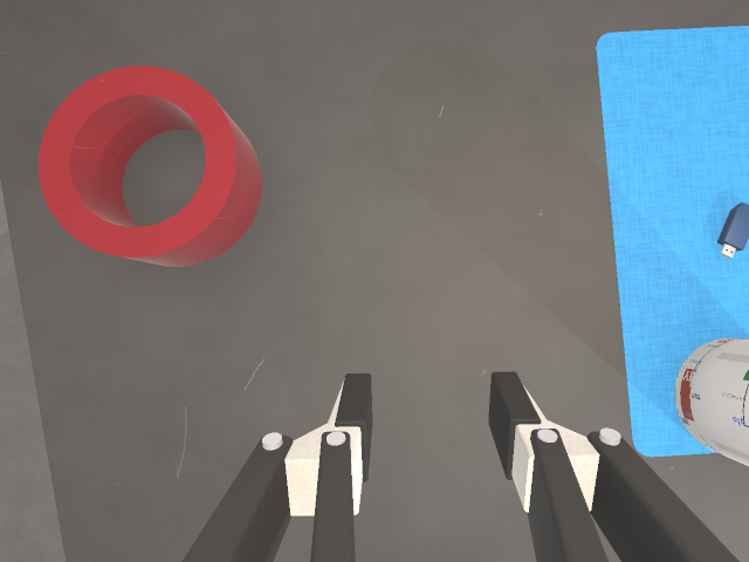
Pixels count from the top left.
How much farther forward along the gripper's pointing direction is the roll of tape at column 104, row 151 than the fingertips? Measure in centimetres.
The roll of tape at column 104, row 151: 16.6 cm.

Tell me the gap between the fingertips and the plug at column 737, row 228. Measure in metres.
Roughly 0.267 m.

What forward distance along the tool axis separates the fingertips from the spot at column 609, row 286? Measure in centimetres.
The spot at column 609, row 286: 15.5 cm.

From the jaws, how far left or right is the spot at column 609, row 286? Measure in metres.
0.130 m to the right.

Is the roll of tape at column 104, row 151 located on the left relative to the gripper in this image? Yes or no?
Yes.

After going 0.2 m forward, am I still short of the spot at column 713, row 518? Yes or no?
No.

